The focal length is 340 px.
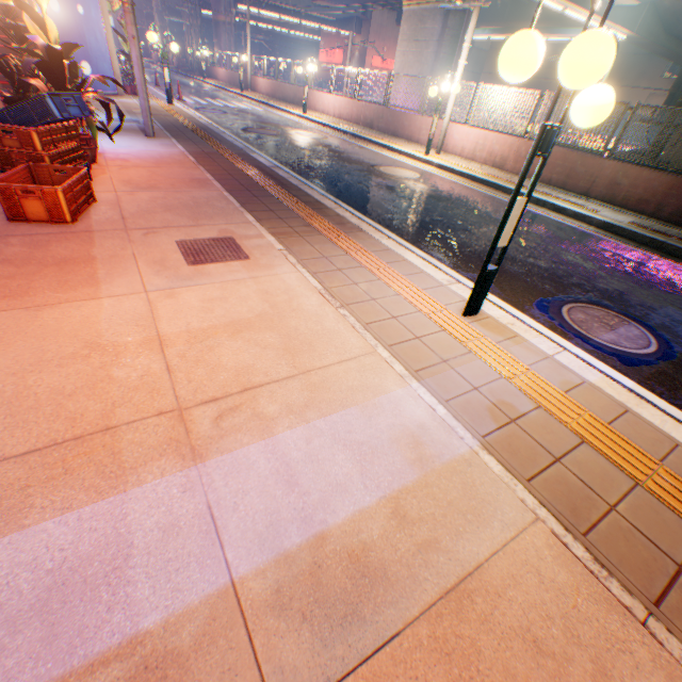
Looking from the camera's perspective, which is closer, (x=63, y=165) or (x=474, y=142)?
(x=63, y=165)

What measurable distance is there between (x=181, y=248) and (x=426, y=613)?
3886 millimetres

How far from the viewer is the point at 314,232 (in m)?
4.77

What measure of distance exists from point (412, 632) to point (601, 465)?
5.43 ft

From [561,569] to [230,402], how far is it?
199 centimetres

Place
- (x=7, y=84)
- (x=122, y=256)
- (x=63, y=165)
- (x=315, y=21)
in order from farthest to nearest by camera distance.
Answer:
(x=315, y=21) → (x=7, y=84) → (x=63, y=165) → (x=122, y=256)

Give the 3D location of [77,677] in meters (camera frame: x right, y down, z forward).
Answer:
(-0.90, 1.15, 1.17)

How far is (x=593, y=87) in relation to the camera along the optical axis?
2.54 meters

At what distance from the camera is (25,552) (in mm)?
1421

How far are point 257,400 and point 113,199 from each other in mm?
4302

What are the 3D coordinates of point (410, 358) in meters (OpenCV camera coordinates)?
(0.58, 0.14, 2.81)

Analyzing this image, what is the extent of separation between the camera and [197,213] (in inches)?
187

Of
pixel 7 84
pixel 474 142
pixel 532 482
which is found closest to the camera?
pixel 532 482

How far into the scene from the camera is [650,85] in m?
39.1

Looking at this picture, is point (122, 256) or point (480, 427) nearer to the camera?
point (480, 427)

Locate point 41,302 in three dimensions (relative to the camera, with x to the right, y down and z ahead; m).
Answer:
(-2.41, -0.31, 2.74)

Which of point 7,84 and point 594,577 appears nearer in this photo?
point 594,577

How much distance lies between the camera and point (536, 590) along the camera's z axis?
1.57 metres

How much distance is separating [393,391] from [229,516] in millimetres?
1331

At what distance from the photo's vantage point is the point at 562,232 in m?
7.37

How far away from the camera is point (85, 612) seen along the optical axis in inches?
51.2

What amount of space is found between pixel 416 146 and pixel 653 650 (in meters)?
15.9

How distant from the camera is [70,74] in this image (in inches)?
211
